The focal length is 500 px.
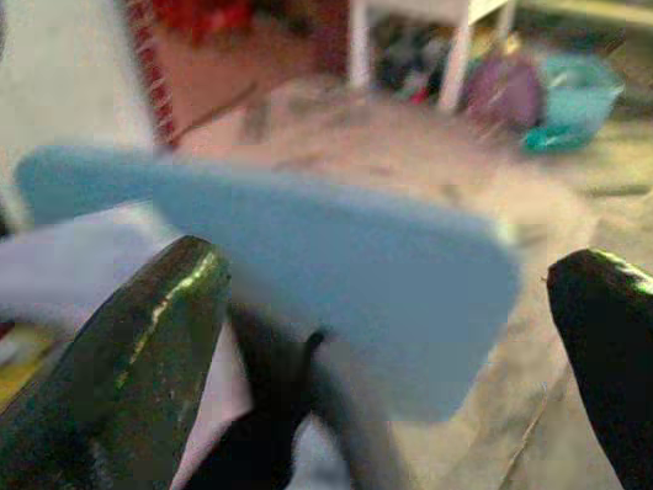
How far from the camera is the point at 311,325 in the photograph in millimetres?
304

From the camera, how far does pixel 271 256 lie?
0.339 metres

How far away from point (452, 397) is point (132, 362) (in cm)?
32.0

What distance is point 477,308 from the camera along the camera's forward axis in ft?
1.011

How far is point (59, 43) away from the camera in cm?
102.9

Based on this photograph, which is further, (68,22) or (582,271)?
(68,22)

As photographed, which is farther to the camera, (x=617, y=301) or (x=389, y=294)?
(x=389, y=294)

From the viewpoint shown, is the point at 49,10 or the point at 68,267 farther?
the point at 49,10

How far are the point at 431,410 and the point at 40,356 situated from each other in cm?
26.1

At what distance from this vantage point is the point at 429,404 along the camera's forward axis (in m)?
0.361

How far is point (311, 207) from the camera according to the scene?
31.6 centimetres

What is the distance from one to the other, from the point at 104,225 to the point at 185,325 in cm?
19.6

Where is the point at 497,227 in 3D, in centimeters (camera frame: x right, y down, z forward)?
(10.3, -1.1, 29.3)

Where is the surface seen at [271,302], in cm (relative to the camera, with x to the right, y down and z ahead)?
(-3.5, 3.8, 32.6)

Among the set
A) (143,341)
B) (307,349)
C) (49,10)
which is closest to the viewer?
(143,341)

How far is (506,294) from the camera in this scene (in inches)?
11.69

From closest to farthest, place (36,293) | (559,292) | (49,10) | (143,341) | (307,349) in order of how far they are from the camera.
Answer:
1. (143,341)
2. (559,292)
3. (36,293)
4. (307,349)
5. (49,10)

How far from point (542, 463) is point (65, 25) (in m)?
1.234

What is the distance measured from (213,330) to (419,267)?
0.756ft

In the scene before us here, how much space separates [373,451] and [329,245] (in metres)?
0.130

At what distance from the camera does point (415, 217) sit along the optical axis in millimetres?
298

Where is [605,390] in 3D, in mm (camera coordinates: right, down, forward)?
(46, 24, 80)

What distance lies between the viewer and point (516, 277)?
0.953 feet
